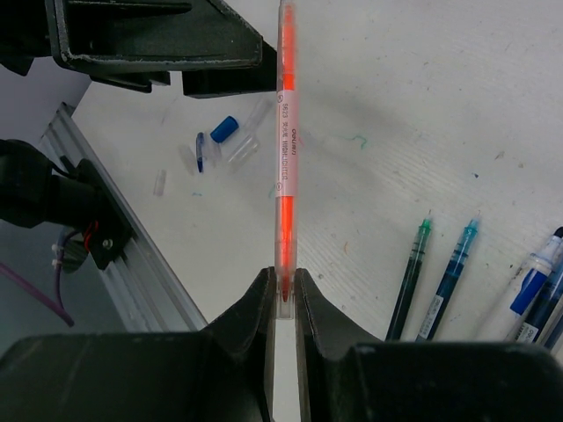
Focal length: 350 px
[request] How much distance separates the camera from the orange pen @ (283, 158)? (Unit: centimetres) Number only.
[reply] 15.0
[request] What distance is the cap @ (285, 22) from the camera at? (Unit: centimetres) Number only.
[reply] 15.9
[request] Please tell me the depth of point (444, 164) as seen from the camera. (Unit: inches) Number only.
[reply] 10.1
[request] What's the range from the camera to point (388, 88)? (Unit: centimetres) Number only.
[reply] 29.7
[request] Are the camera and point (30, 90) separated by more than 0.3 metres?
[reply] Yes
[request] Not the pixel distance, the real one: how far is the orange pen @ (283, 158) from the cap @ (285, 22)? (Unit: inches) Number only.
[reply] 2.6
